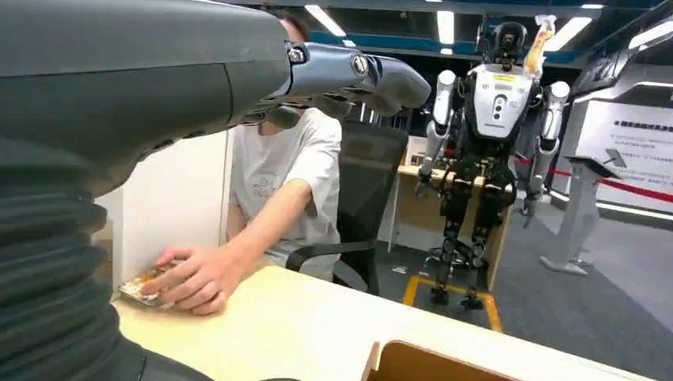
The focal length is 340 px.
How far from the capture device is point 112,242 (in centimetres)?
44.3

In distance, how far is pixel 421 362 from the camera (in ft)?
0.618

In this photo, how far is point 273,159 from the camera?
0.886 m

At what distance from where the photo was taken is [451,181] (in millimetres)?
2035

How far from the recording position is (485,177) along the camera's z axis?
1926 millimetres

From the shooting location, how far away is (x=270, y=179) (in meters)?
0.897

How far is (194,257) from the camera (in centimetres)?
46.0

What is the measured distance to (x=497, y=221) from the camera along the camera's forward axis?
1.994 m

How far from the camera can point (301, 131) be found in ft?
2.822
